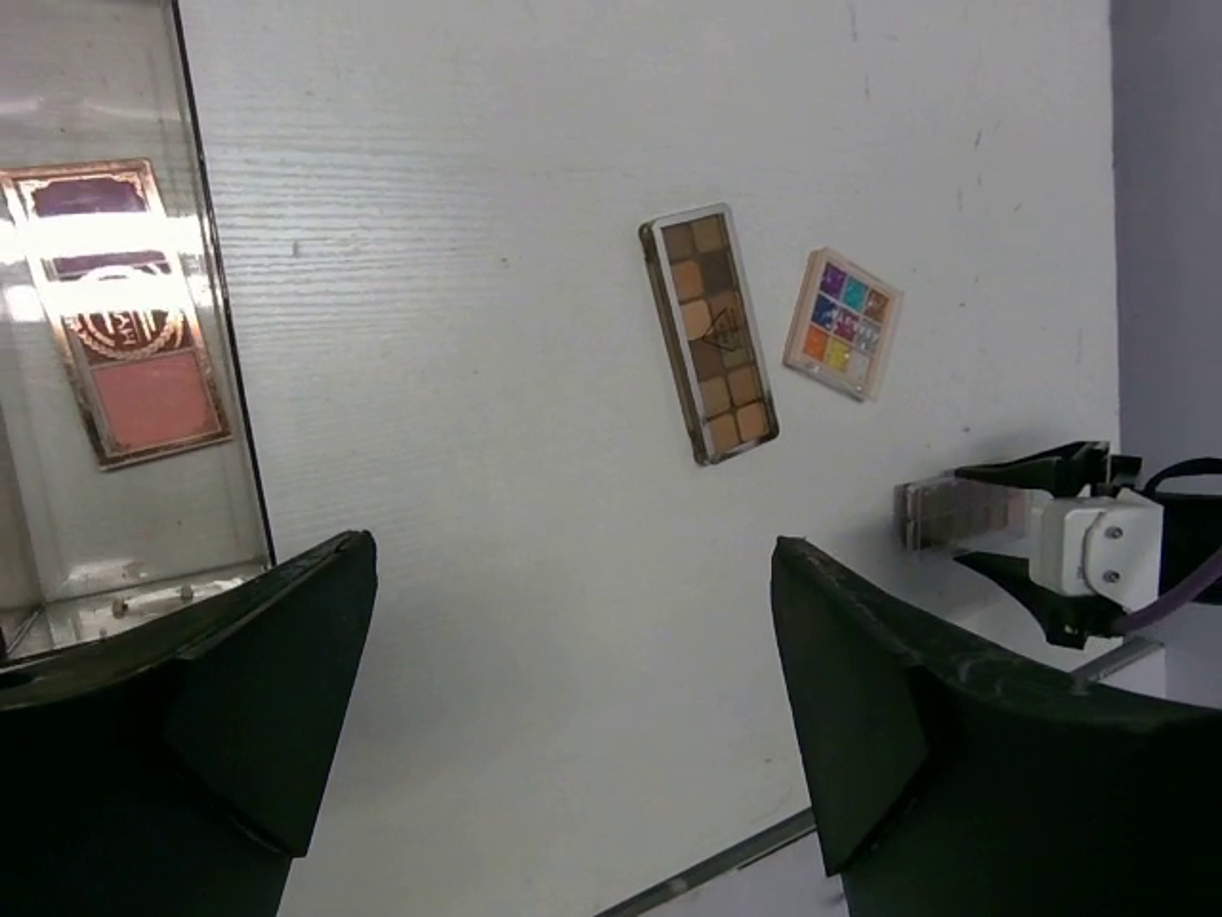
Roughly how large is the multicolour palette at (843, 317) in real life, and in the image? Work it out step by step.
True size ~ 7.6 cm
Edge pixels: (825, 385), (858, 265)
Apparent size = sqrt((858 - 825)**2 + (385 - 265)**2) = 124 px
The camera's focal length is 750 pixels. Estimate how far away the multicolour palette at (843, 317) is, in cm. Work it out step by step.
Depth = focal length * true size / apparent size = 750 * 7.6 / 124 = 46.0 cm
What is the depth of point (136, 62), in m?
0.272
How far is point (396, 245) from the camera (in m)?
0.322
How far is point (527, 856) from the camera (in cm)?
37.5
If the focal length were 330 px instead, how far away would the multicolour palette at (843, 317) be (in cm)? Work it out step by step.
Depth = focal length * true size / apparent size = 330 * 7.6 / 124 = 20.2 cm
